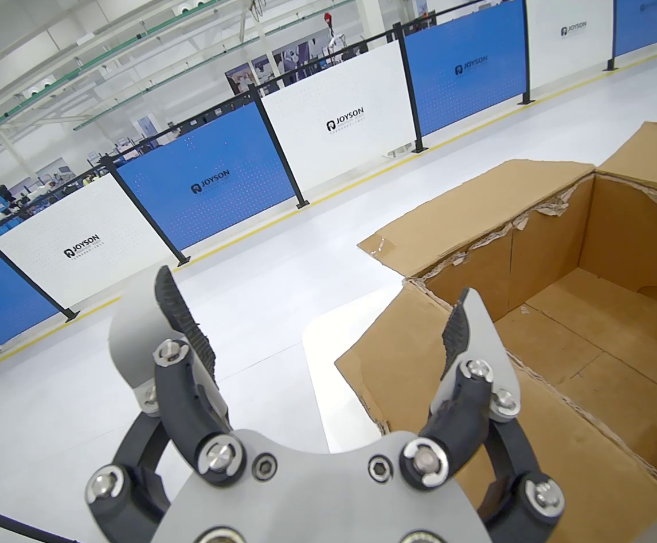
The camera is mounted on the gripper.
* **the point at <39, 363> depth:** 225.0 cm.
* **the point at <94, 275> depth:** 272.3 cm.
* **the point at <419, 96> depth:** 272.8 cm.
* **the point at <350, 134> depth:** 271.6 cm.
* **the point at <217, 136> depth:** 243.5 cm.
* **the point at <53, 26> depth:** 572.4 cm.
